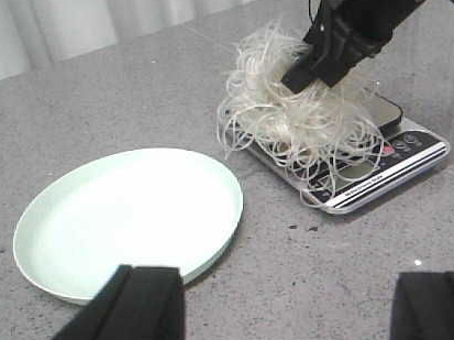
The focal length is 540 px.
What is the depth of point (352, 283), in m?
0.399
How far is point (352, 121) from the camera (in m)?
0.476
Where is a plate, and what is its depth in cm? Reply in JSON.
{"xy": [145, 206], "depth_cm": 47.5}
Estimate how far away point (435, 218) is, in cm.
44.9
